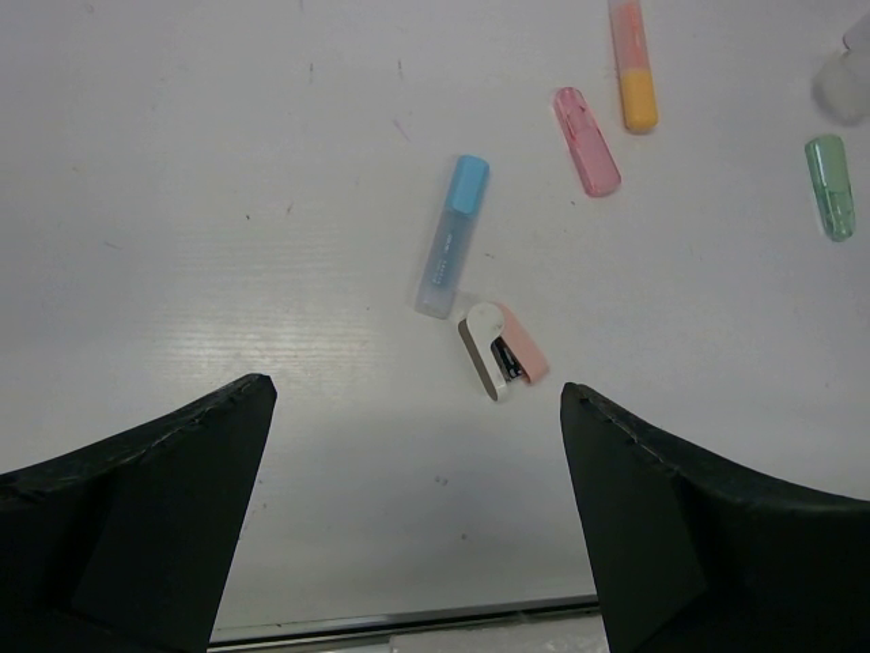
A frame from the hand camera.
Input: What size is the green highlighter at (825, 153) along its longest edge? Roughly is fine.
Output: 8 cm
Input: Measure the width of the pink-and-white small stapler at (506, 354) from the image. Roughly is fine.
Output: 4 cm
Input: The orange highlighter at (627, 21) or the pink-and-white small stapler at (506, 354), which one's closer?
Output: the pink-and-white small stapler
Input: Please report the distance between the lens and the green highlighter at (825, 153). Roughly is fine.
Output: 42 cm
